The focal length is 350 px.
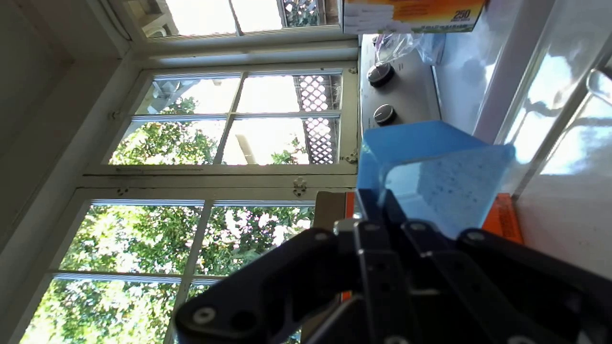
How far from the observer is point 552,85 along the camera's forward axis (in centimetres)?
30.9

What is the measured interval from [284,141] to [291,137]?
1.12 inches

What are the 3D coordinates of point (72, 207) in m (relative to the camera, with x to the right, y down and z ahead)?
(-0.850, 0.124, 1.264)

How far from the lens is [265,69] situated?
5.082 feet

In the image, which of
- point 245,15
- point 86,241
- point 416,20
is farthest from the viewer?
point 245,15

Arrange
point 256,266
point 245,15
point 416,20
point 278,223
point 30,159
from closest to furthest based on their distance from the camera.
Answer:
point 256,266 < point 416,20 < point 278,223 < point 30,159 < point 245,15

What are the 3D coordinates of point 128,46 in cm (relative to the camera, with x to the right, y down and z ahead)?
(-85.3, -60.1, 165.7)

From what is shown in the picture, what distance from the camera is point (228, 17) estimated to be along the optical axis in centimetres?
156.6

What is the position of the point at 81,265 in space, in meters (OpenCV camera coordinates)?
(-0.758, 0.308, 1.172)

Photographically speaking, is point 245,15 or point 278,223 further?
point 245,15

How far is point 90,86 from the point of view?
152.4cm

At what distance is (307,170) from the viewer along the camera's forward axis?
1143 mm

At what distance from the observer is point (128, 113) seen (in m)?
1.513

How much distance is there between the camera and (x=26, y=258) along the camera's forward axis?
3.804 feet

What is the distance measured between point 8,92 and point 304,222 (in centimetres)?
135.1

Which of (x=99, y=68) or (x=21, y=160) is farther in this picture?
(x=99, y=68)

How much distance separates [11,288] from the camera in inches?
43.93

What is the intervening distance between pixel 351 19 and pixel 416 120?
335 mm

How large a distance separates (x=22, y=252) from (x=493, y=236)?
4.774 ft

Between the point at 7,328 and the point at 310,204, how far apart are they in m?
0.992

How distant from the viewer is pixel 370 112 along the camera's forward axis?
870 mm

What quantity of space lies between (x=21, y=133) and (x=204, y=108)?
727 mm
